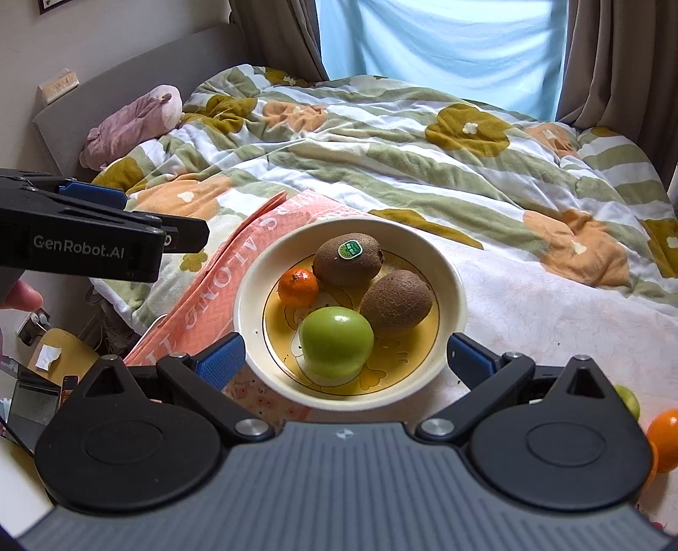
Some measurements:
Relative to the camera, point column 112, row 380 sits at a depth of 69 mm.
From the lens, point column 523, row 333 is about 255 mm away.
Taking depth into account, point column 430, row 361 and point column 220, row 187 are 744 mm apart.
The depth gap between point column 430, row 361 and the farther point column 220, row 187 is 563 mm.
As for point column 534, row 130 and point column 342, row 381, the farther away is point column 534, row 130.
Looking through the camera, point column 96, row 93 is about 737 mm away.
